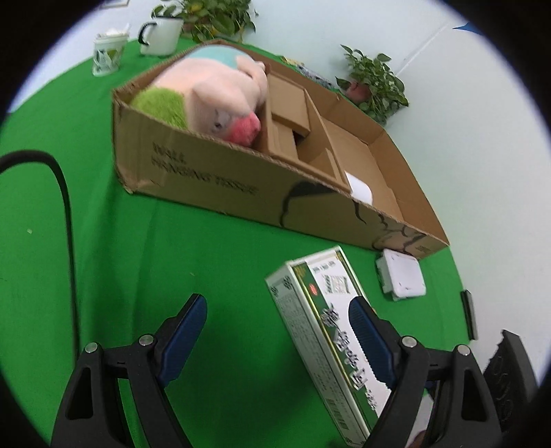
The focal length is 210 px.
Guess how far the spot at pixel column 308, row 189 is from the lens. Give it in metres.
0.147 m
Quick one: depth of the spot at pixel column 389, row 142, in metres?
0.424 m
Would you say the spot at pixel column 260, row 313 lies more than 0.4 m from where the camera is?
no
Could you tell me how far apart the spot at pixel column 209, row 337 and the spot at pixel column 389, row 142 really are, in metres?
0.529 m
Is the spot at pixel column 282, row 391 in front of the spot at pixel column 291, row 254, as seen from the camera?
yes
